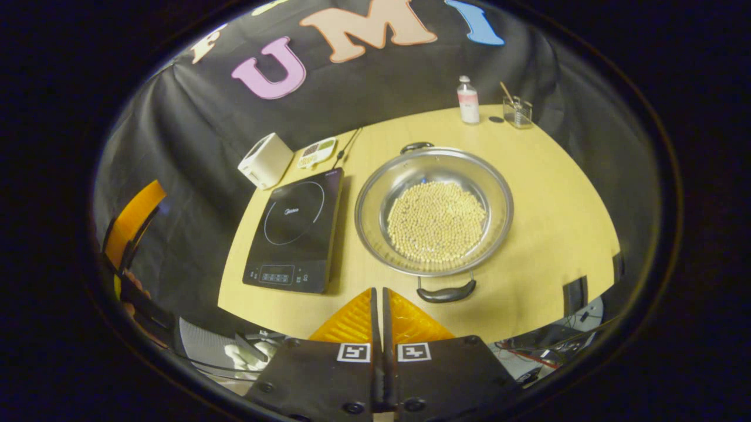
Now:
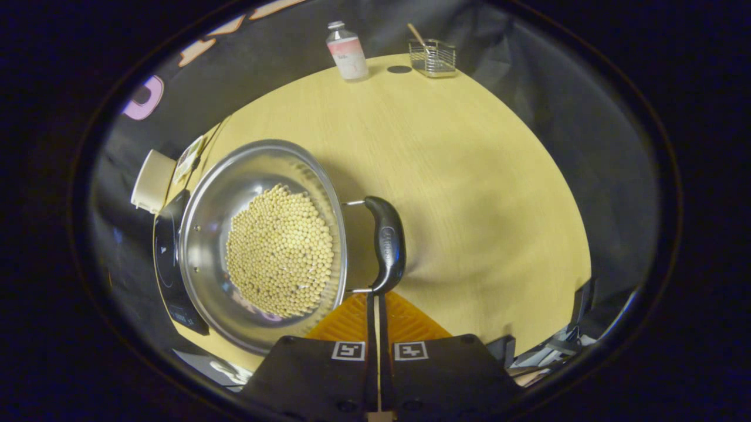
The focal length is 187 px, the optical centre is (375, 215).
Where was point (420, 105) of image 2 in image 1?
[514, 146]
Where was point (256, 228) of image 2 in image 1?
[428, 199]
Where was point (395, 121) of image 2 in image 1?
[503, 154]
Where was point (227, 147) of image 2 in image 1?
[373, 149]
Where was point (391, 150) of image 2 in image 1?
[506, 169]
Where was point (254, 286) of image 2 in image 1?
[420, 238]
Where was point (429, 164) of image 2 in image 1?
[525, 178]
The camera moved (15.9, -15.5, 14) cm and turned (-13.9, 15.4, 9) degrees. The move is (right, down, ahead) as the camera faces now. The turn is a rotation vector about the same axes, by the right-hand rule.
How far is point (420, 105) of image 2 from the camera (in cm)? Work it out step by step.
Same point in image 1: (514, 146)
Lens distortion: too large to triangulate
Depth ≈ 25.8 cm
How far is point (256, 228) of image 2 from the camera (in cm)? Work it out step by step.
Same point in image 1: (428, 199)
Lens distortion: too large to triangulate
Depth ≈ 22.2 cm
